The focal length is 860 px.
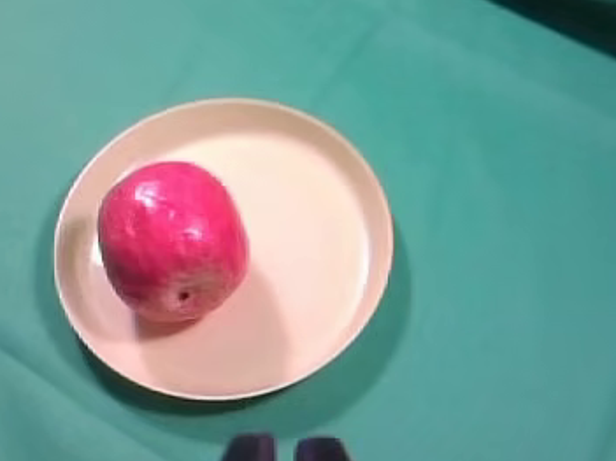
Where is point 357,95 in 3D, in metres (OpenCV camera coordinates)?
(0.030, -0.083, 0.538)

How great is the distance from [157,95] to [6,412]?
0.212m

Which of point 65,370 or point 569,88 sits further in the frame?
point 569,88

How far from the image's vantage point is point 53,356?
45.6cm

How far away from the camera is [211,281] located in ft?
1.386

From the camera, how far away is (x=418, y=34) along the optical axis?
1.841 ft

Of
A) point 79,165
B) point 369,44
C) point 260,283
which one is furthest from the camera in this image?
point 369,44

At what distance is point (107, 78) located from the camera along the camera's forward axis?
1.788 ft

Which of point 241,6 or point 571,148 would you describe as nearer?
point 571,148

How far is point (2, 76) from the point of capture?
0.546 meters

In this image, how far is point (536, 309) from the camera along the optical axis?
0.471 m

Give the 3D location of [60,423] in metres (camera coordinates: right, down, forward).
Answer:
(-0.127, 0.099, 0.439)

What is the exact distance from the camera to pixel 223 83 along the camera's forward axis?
21.36 inches

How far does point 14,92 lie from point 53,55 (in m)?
0.035

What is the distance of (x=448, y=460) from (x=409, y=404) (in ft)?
0.110

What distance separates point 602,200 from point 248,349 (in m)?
0.220

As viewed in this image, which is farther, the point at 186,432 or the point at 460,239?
the point at 460,239

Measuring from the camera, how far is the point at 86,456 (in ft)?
1.413

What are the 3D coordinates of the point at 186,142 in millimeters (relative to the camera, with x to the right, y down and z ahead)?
(-72, -52, 514)

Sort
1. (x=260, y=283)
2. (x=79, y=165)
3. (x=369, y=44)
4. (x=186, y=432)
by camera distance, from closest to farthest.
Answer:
(x=186, y=432)
(x=260, y=283)
(x=79, y=165)
(x=369, y=44)

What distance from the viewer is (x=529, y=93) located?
21.21 inches

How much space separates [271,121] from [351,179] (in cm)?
6.1

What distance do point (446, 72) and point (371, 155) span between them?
0.078 metres
